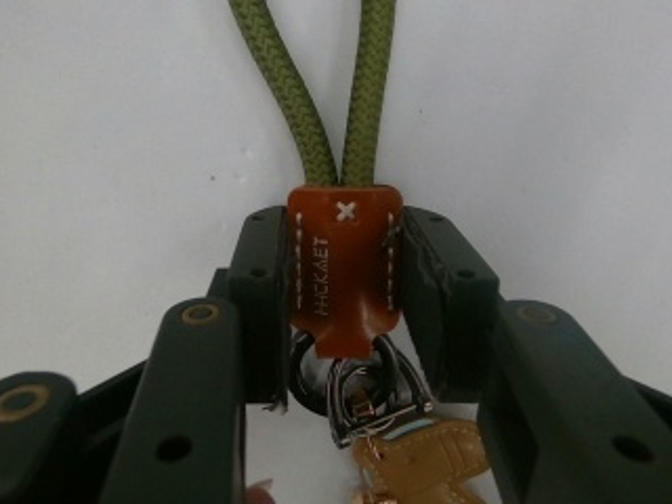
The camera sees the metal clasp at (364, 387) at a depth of 0.11 metres.
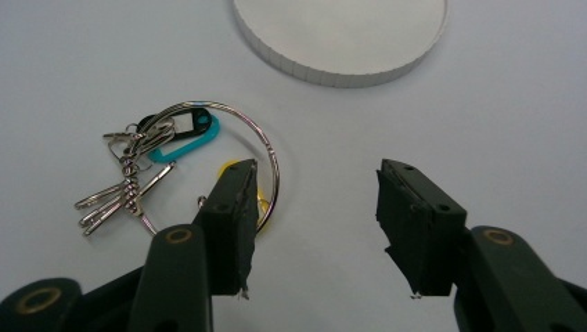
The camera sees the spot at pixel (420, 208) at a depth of 0.07 metres.
